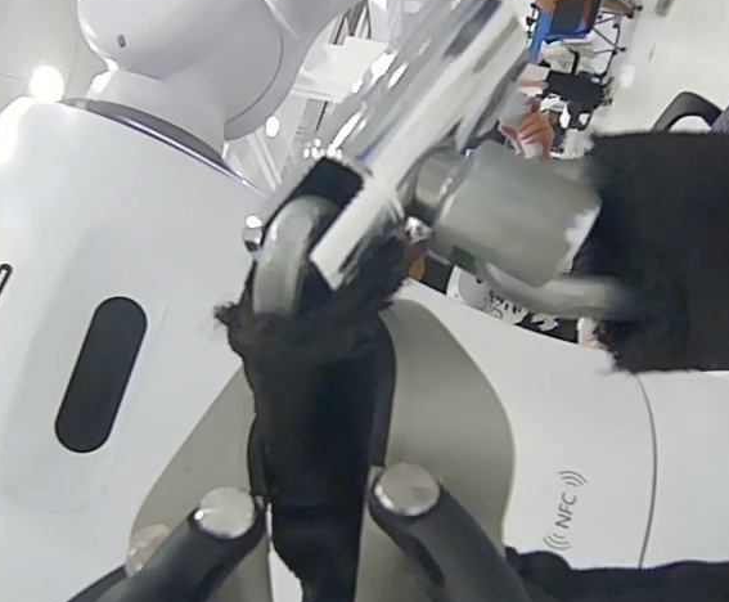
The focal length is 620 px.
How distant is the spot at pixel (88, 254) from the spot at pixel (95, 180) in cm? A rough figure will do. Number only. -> 4
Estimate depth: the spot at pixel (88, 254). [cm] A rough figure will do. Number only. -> 26
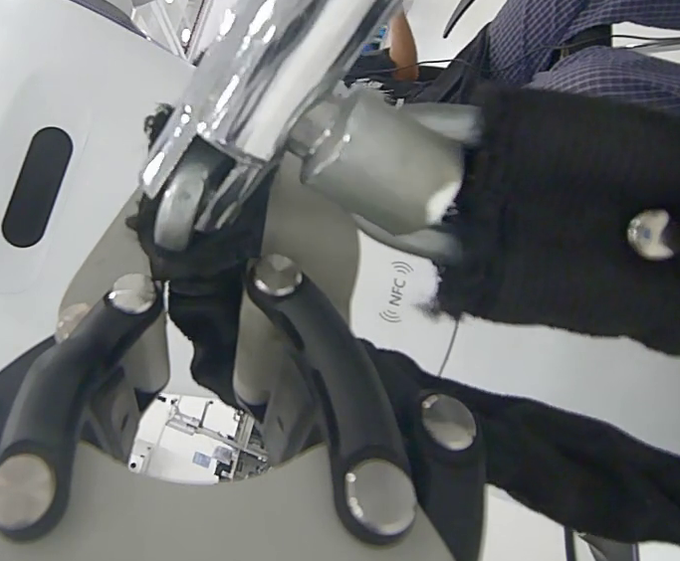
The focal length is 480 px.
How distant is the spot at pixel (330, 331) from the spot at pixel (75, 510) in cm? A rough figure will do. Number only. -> 4
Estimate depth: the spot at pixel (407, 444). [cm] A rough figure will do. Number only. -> 8
